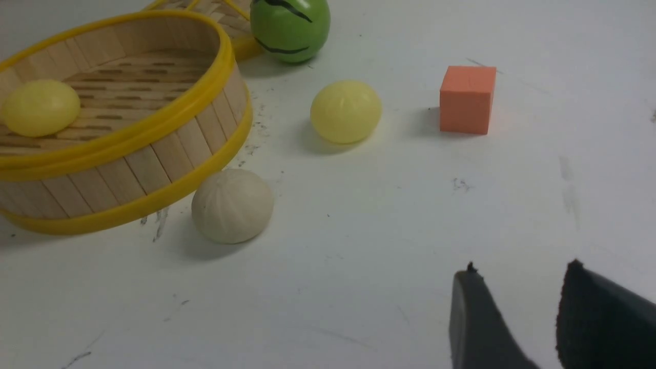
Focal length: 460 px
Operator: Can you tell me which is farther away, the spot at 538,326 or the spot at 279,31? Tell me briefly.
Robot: The farther one is the spot at 279,31.
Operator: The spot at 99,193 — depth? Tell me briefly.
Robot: Its depth is about 320 millimetres.
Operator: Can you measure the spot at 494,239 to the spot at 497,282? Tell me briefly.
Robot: Estimated: 30 millimetres.
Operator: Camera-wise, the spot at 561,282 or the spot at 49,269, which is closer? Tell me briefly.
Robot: That's the spot at 561,282.
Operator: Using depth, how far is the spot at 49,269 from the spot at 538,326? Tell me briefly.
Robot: My estimate is 313 millimetres.
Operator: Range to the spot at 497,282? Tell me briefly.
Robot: About 256 millimetres.
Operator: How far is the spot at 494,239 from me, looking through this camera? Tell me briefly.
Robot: Depth: 276 millimetres.
